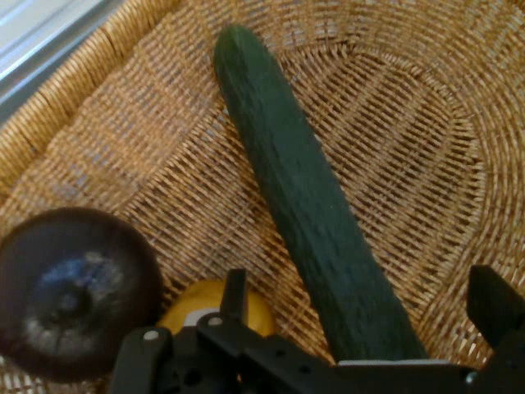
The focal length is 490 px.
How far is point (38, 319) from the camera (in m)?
0.213
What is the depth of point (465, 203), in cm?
29.1
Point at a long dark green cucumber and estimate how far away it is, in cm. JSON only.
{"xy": [365, 322], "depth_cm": 21.1}
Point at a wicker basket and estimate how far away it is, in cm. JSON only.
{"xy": [408, 86], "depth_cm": 31.8}
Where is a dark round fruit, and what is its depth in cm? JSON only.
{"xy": [80, 282], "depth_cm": 22.0}
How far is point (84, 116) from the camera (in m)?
0.274
